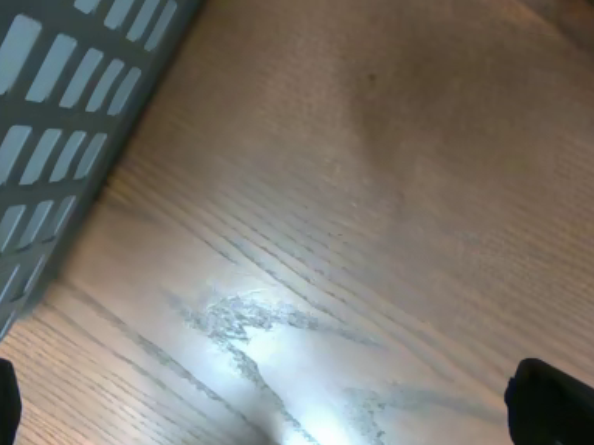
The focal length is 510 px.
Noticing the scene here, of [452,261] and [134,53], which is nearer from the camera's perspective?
[134,53]

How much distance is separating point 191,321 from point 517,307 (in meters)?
0.178

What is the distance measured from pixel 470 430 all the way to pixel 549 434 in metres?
0.213

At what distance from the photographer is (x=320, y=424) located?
0.948 feet

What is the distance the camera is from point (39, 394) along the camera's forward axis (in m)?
0.311

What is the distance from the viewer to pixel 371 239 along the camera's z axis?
278 mm

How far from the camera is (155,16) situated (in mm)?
219

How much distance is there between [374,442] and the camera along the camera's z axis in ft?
0.938

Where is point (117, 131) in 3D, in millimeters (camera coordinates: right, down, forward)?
(-94, -48, 256)

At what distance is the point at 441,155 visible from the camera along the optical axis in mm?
270

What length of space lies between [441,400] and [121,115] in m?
0.226

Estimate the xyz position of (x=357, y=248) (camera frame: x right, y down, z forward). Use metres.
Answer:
(0.032, 0.014, 0.279)

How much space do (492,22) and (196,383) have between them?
25.7cm

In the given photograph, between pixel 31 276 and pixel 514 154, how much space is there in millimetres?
258

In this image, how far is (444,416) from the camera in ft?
0.918

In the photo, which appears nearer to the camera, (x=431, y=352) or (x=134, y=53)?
(x=134, y=53)

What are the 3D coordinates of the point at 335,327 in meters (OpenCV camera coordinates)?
(0.021, 0.058, 0.284)

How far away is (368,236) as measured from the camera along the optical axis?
0.911 ft

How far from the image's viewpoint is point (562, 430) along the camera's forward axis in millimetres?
82

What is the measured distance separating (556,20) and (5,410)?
28.4 centimetres

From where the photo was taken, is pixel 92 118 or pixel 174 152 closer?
pixel 92 118
